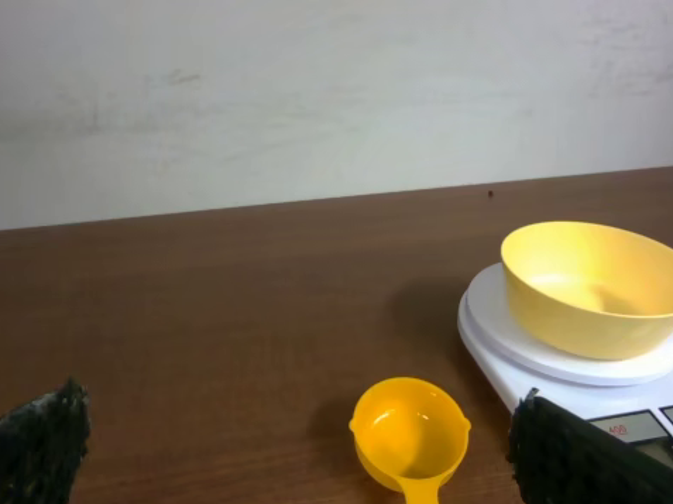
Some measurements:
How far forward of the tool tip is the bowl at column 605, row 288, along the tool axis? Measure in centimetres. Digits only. 23.2
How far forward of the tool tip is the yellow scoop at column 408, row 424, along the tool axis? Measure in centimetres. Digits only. 13.5
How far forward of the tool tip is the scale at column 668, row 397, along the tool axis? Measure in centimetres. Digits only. 14.4
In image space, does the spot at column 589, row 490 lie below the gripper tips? yes
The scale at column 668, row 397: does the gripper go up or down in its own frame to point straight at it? down
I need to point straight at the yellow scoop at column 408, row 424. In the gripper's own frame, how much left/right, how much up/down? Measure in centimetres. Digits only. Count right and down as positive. [+6.3, +14.4]
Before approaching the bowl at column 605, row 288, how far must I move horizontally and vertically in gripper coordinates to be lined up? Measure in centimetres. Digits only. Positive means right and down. [+23.0, +10.5]
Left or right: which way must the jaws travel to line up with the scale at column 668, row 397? right
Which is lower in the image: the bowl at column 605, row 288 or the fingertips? the fingertips
